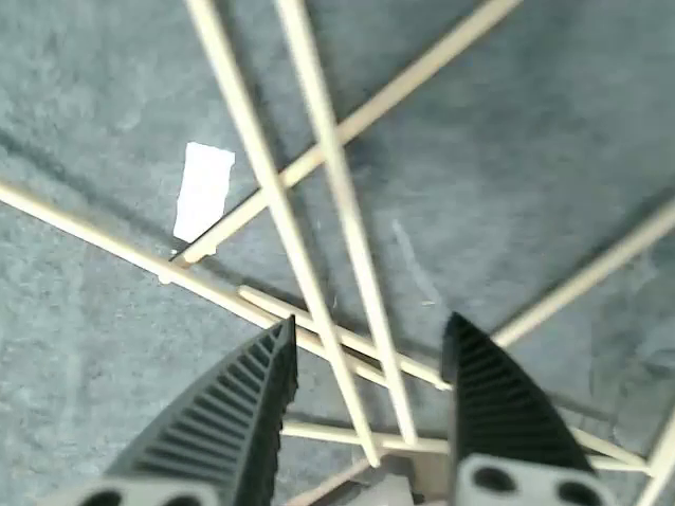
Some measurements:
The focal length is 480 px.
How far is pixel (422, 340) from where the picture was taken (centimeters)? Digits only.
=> 19.0
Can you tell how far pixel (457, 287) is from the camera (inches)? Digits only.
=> 7.1
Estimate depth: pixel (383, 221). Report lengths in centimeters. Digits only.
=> 16.7
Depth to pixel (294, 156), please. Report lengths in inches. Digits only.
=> 6.1
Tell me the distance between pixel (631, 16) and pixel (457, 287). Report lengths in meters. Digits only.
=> 0.100
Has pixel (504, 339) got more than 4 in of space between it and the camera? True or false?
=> true
